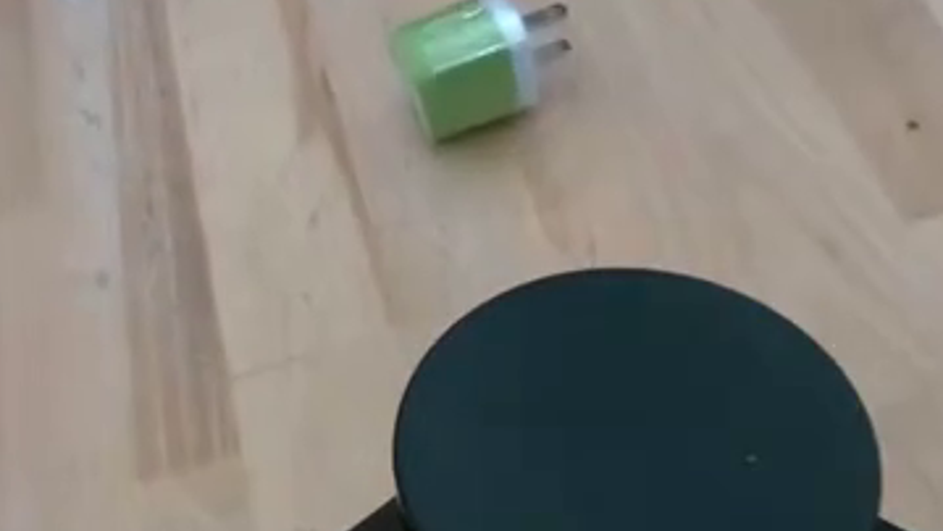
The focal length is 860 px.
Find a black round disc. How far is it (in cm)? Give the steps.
Location: (639, 471)
Edges: (397, 478), (878, 478)
Apparent size = 878 - 397 = 481 px
Real size ~ 4.5 cm
Depth = focal length * real size / apparent size = 860 * 4.5 / 481 = 8.0 cm
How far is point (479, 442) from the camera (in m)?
0.084
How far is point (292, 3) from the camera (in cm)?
29.7
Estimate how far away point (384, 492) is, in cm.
21.4
